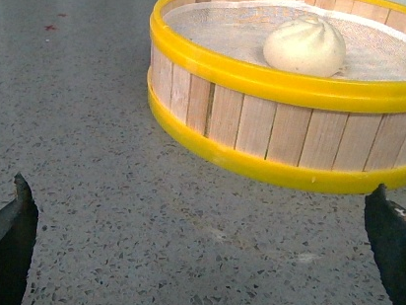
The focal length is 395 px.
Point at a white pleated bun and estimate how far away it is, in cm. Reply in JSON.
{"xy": [304, 46], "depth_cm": 27.1}
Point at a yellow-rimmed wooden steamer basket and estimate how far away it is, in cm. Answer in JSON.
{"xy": [281, 128], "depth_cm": 20.8}
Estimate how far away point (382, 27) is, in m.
0.338
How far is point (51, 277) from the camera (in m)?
0.166
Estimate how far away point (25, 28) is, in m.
0.431
